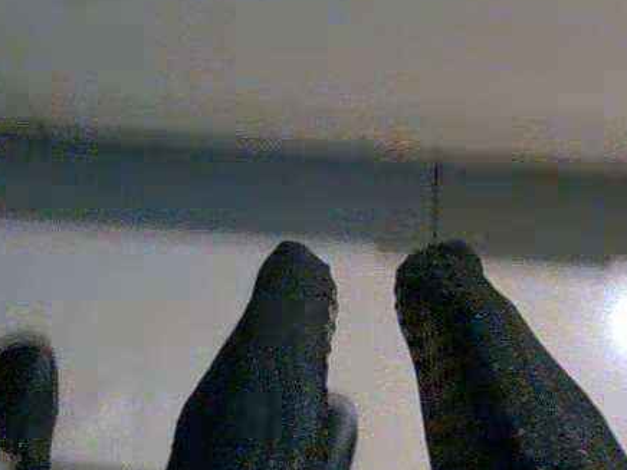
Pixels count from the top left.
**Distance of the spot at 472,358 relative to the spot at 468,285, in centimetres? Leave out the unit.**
1.5

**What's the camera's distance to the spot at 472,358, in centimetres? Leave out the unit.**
7.0

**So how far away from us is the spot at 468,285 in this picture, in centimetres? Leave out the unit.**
8.2

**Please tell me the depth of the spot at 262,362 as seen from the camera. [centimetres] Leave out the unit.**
6.7

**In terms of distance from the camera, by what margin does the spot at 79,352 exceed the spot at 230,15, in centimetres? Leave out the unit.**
26.5

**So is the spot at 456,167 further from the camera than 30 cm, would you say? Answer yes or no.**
yes

